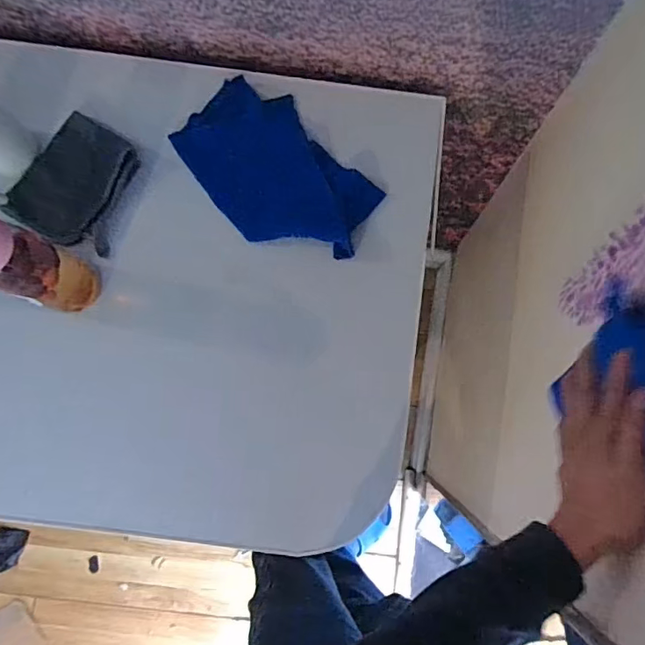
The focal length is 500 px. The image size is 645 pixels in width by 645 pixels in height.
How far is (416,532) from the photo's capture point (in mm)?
1207

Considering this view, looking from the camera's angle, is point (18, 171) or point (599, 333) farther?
point (18, 171)

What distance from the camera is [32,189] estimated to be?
0.65m

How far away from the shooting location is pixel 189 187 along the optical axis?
0.64 m

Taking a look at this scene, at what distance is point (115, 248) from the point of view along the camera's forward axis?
625 millimetres

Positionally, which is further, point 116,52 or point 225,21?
point 116,52

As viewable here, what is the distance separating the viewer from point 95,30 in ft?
2.20

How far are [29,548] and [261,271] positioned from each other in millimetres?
1036

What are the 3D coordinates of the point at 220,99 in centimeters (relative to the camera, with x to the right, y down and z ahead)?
(-12.4, -27.7, 65.9)

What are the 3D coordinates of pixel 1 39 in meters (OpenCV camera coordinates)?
(-0.402, -0.353, 0.692)

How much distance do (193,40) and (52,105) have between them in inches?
7.57

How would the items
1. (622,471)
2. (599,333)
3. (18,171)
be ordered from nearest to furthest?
(622,471), (599,333), (18,171)

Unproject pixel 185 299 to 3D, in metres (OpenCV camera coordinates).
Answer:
(-0.166, -0.025, 0.633)

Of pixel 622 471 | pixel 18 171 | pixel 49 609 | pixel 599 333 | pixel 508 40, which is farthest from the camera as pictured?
pixel 49 609

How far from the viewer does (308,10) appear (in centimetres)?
58.2

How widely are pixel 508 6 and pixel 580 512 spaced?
508 millimetres

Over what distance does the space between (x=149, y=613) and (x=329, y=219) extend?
109.2cm

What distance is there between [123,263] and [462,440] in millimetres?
626

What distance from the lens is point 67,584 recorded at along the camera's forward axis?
47.43 inches

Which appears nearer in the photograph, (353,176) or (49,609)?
(353,176)

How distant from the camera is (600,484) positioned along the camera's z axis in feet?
1.05

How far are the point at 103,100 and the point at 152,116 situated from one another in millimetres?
68

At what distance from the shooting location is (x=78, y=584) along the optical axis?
119.7 cm
